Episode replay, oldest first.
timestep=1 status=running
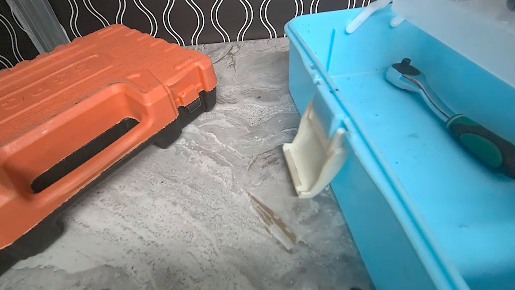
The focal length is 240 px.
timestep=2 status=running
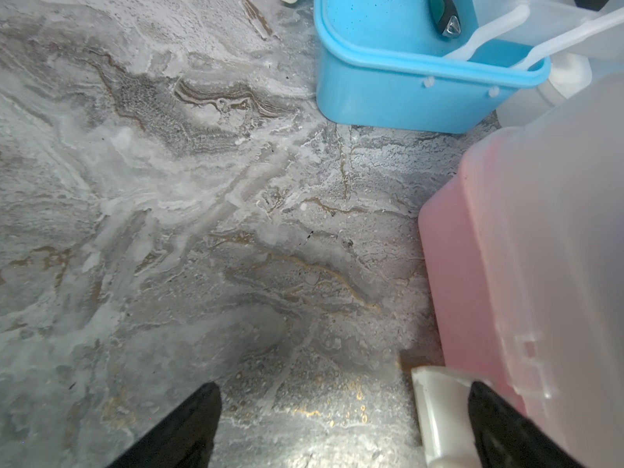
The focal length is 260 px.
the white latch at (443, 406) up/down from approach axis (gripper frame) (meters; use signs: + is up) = -0.07
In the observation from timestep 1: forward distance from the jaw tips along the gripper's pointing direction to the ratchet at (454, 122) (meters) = 0.13
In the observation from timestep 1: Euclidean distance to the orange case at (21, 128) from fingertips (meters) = 0.19
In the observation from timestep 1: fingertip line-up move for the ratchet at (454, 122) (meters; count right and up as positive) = 0.19, 0.00
